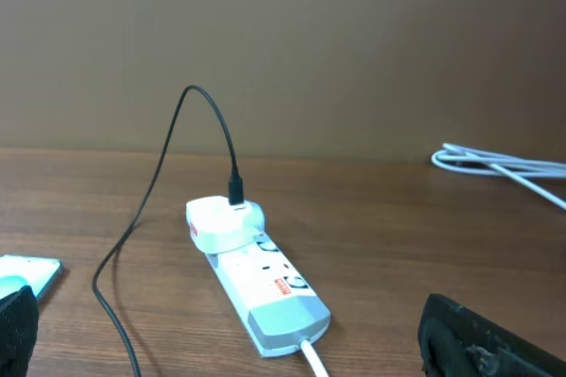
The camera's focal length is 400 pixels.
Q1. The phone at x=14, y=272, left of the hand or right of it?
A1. Left

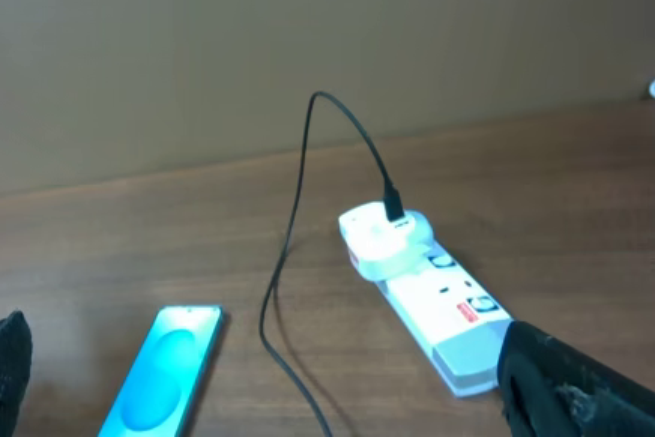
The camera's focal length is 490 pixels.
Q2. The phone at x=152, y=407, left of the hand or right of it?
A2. Left

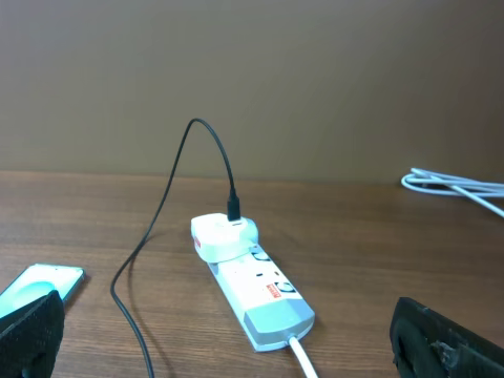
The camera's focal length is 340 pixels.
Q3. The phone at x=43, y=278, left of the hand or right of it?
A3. Left

